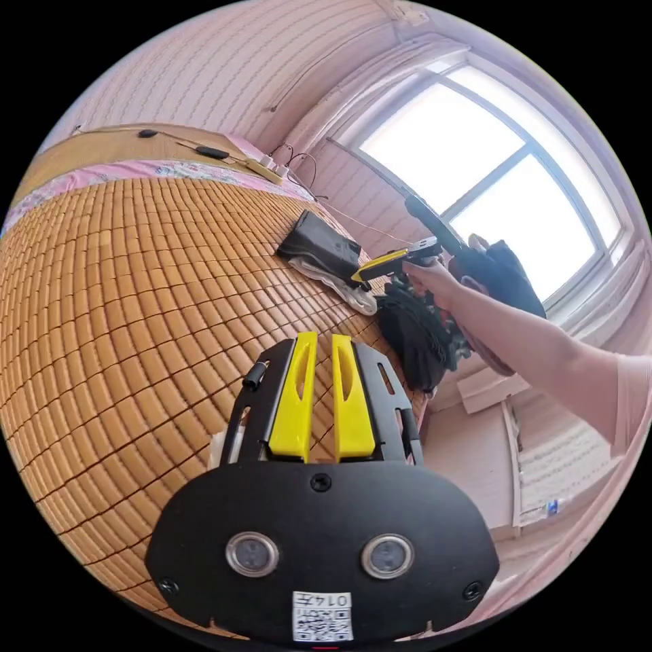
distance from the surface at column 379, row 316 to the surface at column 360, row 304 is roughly 7 cm
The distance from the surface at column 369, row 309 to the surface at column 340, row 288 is 9 cm.
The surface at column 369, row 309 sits 49 cm from the camera.
